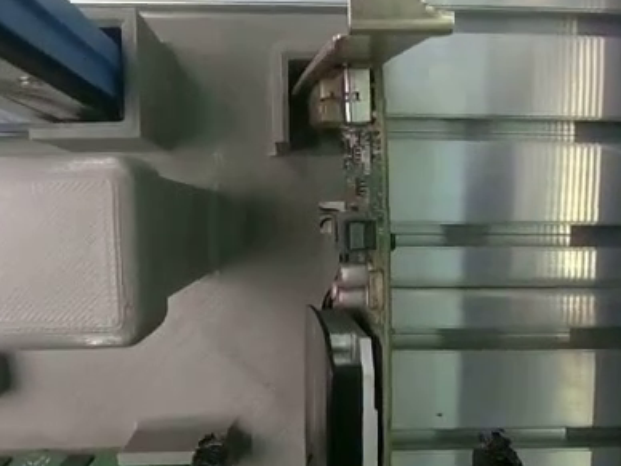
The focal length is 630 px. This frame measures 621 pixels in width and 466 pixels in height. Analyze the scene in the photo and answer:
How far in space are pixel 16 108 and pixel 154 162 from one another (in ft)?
0.212

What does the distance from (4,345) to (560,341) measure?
0.206m

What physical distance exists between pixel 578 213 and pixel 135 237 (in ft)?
0.635

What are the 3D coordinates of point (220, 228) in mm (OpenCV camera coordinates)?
(-33, -2, 230)

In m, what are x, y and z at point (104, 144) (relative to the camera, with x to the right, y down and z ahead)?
(-0.065, -0.028, 0.204)

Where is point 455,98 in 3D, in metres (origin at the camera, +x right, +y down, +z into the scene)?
(0.054, -0.050, 0.236)

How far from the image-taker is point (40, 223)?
90mm

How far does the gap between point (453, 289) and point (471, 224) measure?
25 mm

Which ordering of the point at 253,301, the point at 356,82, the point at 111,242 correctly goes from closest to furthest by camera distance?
the point at 111,242, the point at 356,82, the point at 253,301

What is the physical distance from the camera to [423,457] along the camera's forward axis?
24.0 cm

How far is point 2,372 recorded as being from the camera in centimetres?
23.0

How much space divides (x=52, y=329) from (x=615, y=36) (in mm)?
227

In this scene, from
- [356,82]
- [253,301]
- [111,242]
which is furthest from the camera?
[253,301]

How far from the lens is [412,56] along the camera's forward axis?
0.235 metres

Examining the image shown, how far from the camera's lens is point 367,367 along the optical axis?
0.511 feet

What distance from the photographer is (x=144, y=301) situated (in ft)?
0.307

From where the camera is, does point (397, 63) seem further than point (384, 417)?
Yes

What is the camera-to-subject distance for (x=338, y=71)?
154 millimetres

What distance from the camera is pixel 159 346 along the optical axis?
232 millimetres

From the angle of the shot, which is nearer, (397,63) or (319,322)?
(319,322)

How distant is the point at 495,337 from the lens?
23.9 cm

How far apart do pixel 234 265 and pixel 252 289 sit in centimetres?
1.1

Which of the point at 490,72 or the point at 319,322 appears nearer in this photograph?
the point at 319,322
